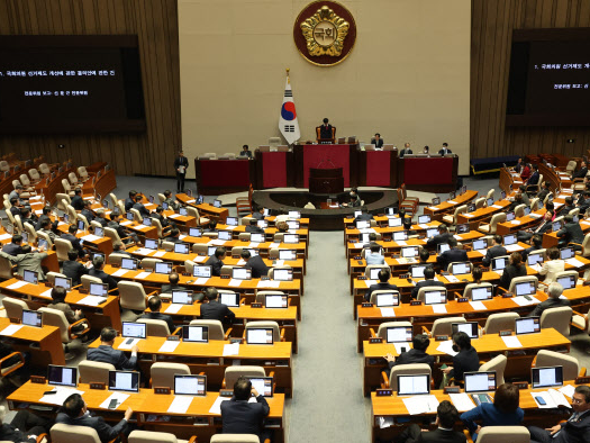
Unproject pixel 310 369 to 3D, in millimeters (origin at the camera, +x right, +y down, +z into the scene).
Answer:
(235, 2166, 8130)

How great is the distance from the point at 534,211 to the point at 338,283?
6.35m

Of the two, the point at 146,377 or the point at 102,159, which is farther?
the point at 102,159

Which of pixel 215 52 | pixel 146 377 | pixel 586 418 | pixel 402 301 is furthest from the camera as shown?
pixel 215 52

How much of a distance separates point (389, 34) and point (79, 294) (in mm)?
15248

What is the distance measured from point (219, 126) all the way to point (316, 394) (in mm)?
15376

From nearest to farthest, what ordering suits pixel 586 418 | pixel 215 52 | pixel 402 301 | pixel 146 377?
pixel 586 418 < pixel 146 377 < pixel 402 301 < pixel 215 52

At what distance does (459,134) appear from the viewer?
20.9 metres

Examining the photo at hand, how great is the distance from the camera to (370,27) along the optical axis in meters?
20.1

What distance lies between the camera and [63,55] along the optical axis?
2126 cm

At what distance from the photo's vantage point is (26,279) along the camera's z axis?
9.95 m

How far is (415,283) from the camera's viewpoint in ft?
30.4

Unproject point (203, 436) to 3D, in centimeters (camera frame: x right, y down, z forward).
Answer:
(-97, 230, 599)

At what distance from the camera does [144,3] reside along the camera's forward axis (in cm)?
2103

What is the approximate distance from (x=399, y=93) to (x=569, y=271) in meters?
13.2

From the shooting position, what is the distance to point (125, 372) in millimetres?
6287

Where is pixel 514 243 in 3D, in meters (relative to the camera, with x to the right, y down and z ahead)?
(4.45, 0.45, 11.06)

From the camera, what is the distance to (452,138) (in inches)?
824

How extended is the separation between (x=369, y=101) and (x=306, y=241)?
9.68 meters

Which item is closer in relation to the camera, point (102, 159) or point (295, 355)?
point (295, 355)

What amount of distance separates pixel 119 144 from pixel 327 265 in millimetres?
13411

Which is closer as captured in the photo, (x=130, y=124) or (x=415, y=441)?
(x=415, y=441)

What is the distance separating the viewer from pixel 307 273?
1204 cm
